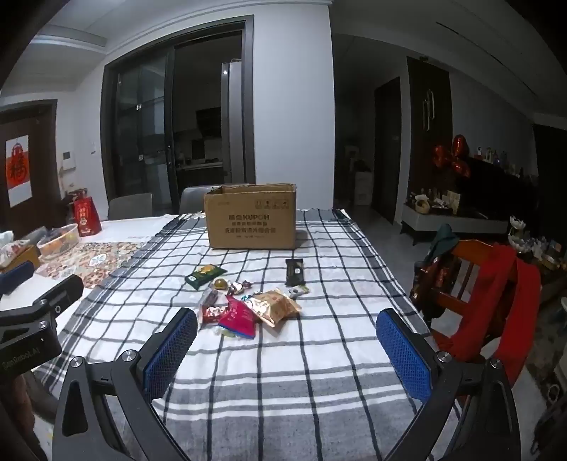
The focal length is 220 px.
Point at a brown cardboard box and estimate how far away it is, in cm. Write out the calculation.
Position in the image: (245, 216)
Edges: (206, 216), (295, 216)
Size in pixels = 295 − 206 = 89 px
Real size ≈ 22.9 cm
Depth = focal length × real size / size in pixels = 220 × 22.9 / 89 = 56.6 cm
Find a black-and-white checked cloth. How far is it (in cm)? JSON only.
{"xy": [315, 388], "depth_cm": 22.7}
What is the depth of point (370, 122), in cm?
313.1
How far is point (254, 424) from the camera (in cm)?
18.1
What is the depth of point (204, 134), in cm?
338.1
